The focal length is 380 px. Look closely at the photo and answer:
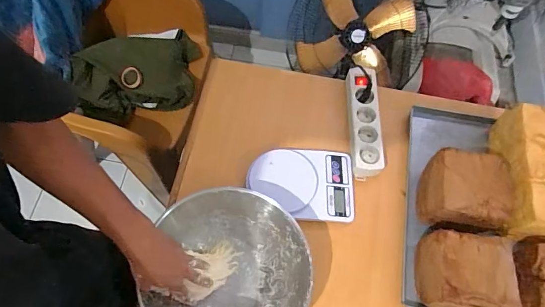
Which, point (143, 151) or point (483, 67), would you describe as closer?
point (143, 151)

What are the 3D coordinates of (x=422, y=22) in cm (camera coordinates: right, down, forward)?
(54.1, -47.1, 145.3)

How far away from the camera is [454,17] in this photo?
1.542 m

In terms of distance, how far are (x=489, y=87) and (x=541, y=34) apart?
0.787 ft

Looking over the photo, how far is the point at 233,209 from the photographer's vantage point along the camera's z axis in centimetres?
63.6

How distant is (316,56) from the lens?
1.424 m

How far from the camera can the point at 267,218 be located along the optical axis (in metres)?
0.638

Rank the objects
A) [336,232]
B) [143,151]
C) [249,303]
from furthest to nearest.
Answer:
[143,151], [336,232], [249,303]

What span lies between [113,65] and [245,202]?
70.3cm

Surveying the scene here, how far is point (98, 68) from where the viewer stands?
1.073m

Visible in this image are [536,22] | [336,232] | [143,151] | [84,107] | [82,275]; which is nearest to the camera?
[82,275]

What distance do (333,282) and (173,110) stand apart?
2.331ft

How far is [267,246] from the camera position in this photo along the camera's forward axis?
0.661 m

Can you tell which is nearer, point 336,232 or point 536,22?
point 336,232

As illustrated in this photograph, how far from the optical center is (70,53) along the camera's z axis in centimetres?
104.7

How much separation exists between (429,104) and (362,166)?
0.205 meters

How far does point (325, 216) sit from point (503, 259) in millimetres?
272

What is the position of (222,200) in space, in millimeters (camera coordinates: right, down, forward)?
(-83, 78, 624)

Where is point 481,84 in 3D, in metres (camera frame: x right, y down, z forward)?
(0.831, -0.270, 1.599)

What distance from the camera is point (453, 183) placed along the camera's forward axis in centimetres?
64.3

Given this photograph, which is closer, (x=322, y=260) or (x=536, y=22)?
(x=322, y=260)

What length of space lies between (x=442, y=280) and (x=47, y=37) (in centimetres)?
108.8

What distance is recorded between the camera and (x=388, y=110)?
807 millimetres
